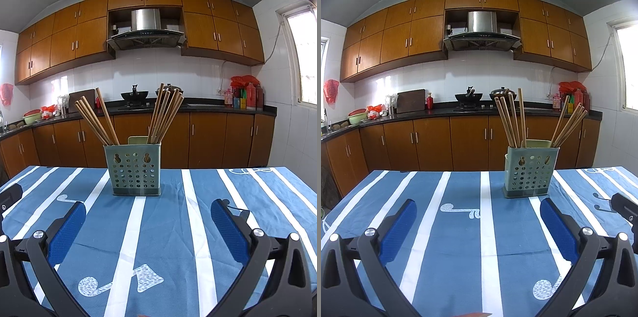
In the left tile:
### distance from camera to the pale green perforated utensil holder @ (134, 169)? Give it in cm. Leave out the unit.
35.5

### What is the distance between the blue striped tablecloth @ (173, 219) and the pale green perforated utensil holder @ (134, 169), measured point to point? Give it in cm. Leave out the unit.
14.8

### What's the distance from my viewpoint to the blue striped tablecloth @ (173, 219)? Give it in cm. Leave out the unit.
30.4

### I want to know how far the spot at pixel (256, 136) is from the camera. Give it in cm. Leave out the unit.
150.2

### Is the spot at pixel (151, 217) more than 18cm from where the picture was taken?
Yep.

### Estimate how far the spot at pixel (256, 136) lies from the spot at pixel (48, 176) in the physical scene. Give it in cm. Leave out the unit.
192.1

